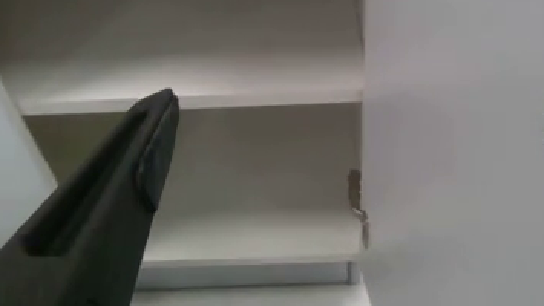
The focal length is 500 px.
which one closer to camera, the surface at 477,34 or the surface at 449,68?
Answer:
The surface at 477,34.
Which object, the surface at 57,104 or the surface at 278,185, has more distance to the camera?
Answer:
The surface at 278,185.
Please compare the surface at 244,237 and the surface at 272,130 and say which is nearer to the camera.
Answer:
The surface at 244,237.
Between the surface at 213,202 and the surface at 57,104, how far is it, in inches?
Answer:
11 inches.
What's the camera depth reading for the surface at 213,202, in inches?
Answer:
30 inches.
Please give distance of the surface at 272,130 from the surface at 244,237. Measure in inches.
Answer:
8 inches.
